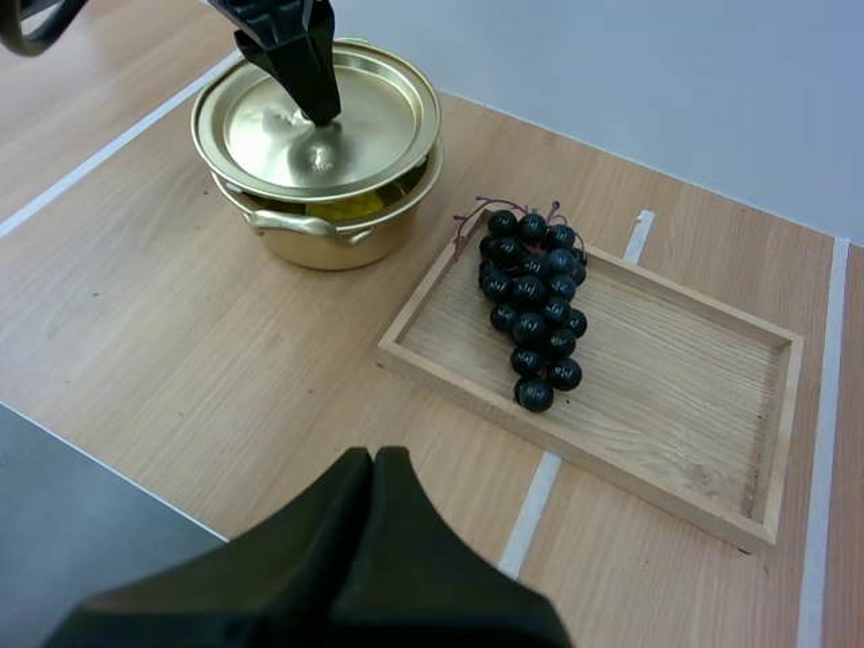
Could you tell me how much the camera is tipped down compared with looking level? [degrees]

57 deg

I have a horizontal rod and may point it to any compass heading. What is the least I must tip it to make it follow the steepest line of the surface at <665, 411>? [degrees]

1 deg

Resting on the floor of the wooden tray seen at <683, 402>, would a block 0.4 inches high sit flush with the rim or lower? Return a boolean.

true

